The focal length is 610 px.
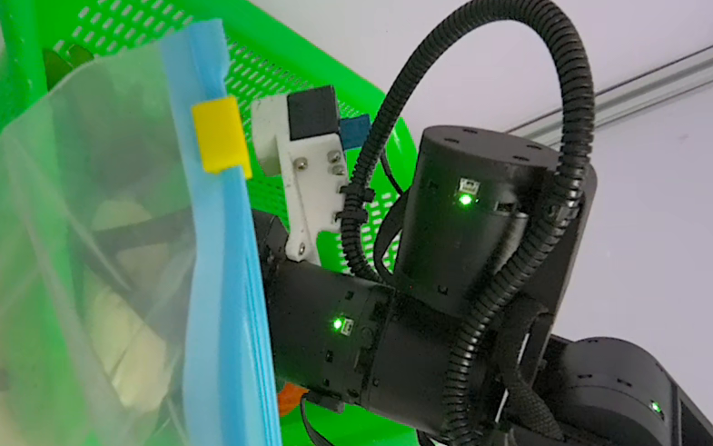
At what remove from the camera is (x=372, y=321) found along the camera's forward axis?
0.265m

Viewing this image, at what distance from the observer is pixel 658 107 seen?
2.586ft

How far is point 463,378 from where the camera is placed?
23.9cm

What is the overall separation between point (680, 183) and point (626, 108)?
104mm

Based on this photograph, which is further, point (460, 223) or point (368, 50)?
point (368, 50)

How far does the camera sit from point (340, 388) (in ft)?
0.867

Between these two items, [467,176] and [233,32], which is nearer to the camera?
[467,176]

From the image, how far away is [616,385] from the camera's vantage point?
0.244 m

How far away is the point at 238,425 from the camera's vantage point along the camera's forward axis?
0.333 ft

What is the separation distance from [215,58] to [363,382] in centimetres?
16.6

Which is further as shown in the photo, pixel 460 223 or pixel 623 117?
pixel 623 117

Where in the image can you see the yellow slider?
(219,133)

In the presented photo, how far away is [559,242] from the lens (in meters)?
0.237

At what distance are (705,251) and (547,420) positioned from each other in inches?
23.25

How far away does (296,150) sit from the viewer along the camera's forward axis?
0.297 metres

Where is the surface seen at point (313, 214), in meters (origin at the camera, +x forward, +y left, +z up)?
(0.287, 0.021, 0.002)

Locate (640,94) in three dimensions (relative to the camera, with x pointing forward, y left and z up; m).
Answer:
(0.780, -0.323, 0.129)

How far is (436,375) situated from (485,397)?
0.021 m
